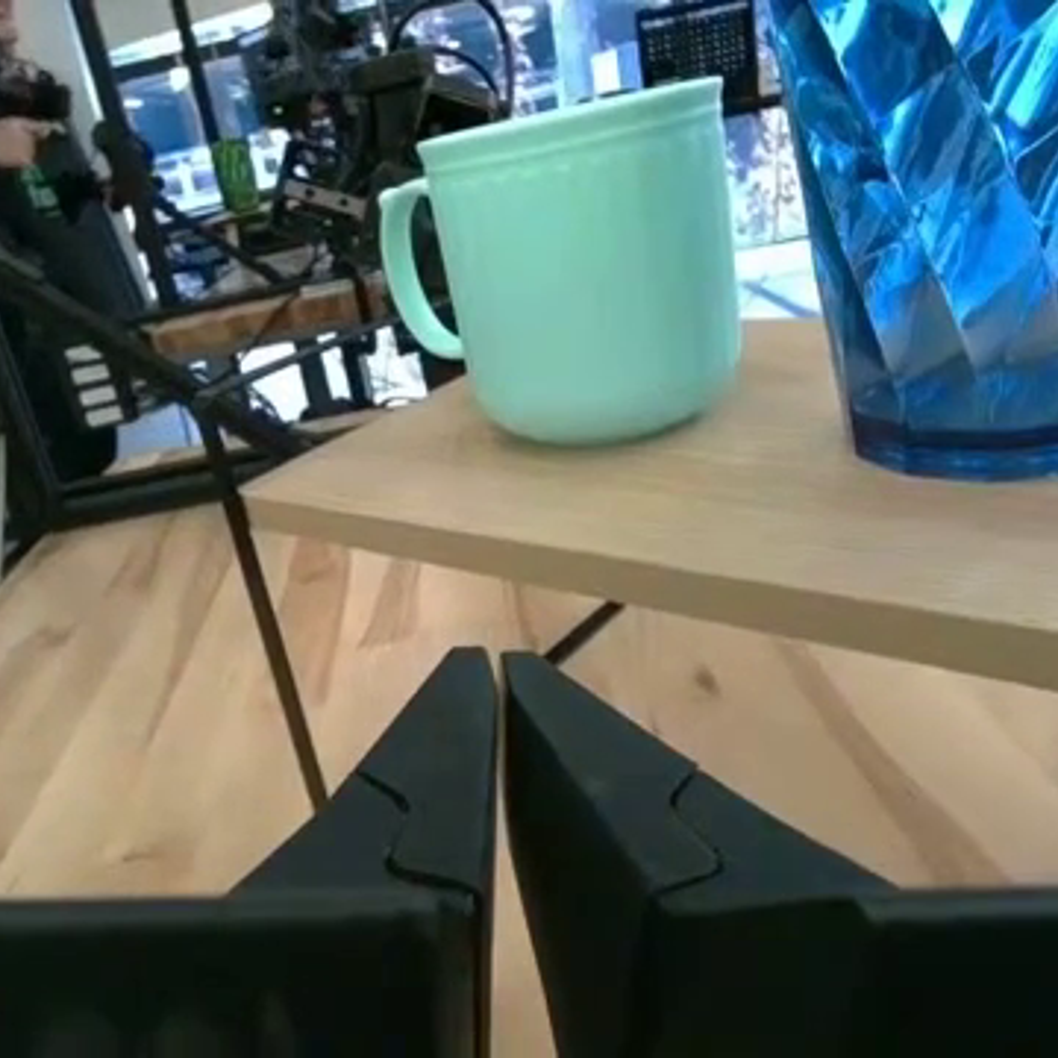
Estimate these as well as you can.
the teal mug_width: 0.086m.
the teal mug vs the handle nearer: The teal mug.
